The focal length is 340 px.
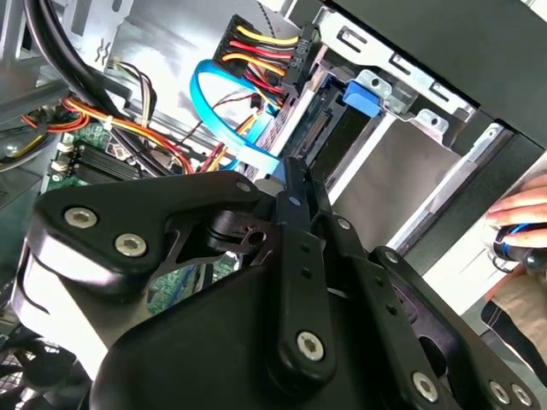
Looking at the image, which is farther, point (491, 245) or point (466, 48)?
point (491, 245)

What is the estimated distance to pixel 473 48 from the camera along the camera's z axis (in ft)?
0.433

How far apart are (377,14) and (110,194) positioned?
11.3cm

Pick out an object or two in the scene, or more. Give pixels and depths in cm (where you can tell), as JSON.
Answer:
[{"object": "disk", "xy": [314, 128], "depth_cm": 17.0}, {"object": "light-blue data cable", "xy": [210, 118]}]

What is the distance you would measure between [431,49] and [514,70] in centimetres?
3.7

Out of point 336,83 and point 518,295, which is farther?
point 518,295

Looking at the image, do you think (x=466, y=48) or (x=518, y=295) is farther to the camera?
(x=518, y=295)

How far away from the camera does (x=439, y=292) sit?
43.6 centimetres

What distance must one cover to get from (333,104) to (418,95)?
0.039 m

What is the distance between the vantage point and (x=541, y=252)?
34.7 centimetres

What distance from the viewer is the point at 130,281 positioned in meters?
0.068

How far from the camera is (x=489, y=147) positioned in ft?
0.517

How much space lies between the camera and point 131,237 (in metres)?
0.073

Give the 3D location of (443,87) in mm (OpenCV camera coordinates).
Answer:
(73, -49, 143)

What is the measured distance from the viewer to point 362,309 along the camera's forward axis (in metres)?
0.085

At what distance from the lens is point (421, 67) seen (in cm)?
13.8

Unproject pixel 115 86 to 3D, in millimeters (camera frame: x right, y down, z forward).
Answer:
(-137, -102, 292)

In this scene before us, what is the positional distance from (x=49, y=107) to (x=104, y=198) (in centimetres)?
24.5
